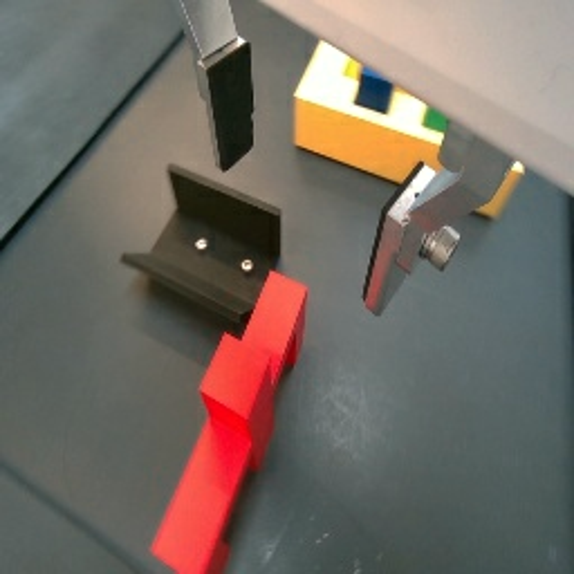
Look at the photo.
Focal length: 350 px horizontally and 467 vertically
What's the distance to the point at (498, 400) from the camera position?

29.3cm

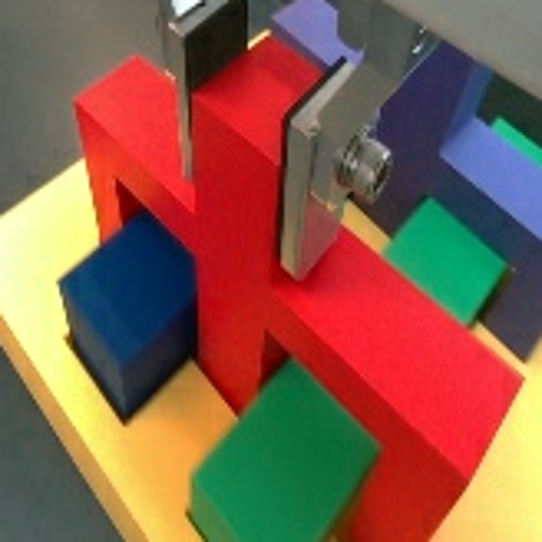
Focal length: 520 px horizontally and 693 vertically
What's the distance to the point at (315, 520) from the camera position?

15.1cm

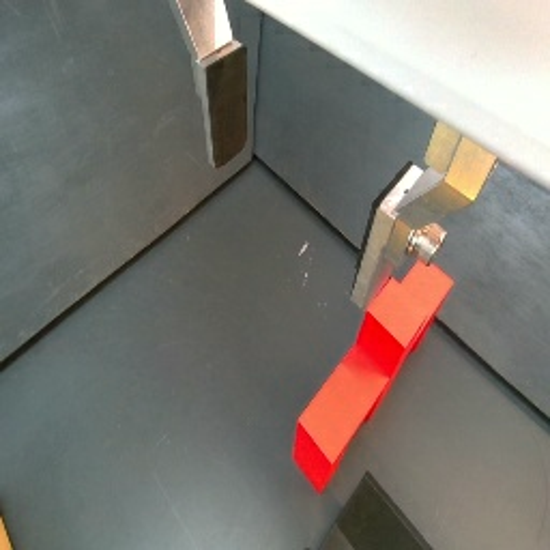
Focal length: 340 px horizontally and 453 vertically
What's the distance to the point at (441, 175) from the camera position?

10.0cm

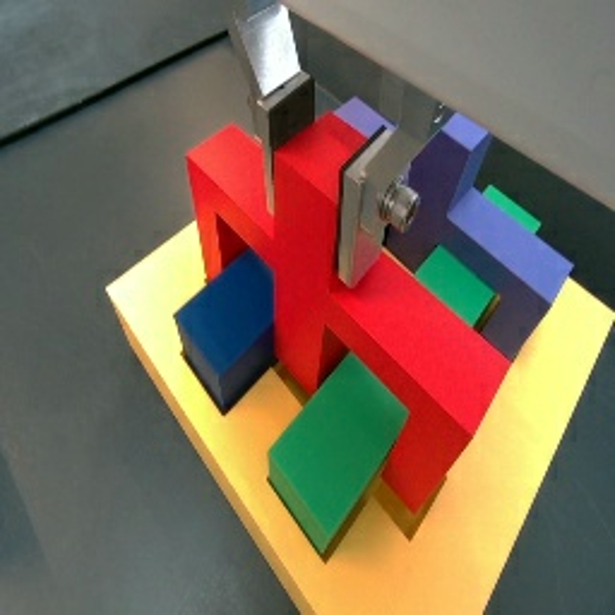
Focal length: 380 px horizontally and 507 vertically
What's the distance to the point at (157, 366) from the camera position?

20.6cm

